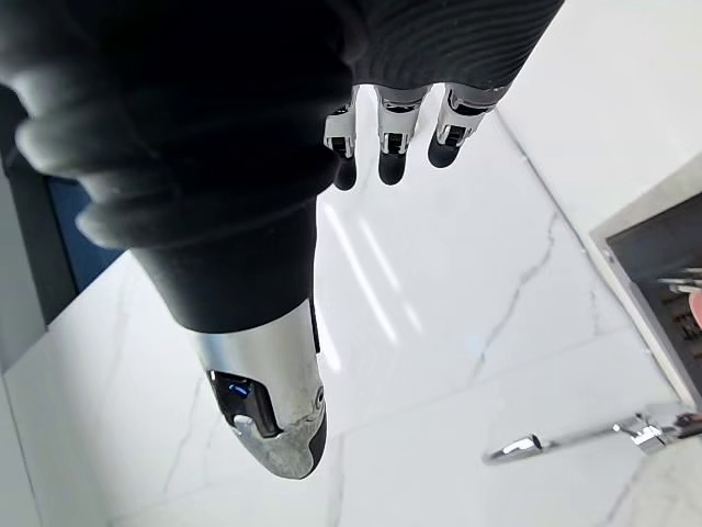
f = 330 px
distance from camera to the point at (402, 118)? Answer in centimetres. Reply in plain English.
Looks like 14.4 cm.
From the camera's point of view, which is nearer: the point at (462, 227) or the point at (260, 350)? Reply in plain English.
It looks like the point at (260, 350) is nearer.
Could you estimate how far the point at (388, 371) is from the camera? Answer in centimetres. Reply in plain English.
Estimated at 67.0 cm.
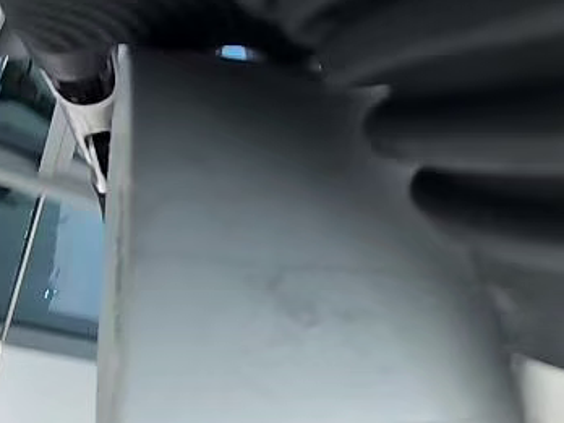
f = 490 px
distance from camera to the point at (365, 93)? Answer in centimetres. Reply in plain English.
Looks like 8.7 cm.
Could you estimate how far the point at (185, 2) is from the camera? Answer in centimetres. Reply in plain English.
Estimated at 7.7 cm.
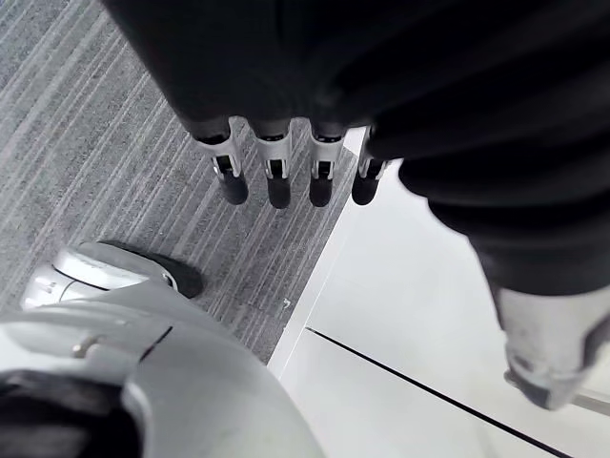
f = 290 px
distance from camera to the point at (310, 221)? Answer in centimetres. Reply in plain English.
Looks like 62.9 cm.
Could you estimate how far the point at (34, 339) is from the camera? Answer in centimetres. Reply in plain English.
Estimated at 11.5 cm.
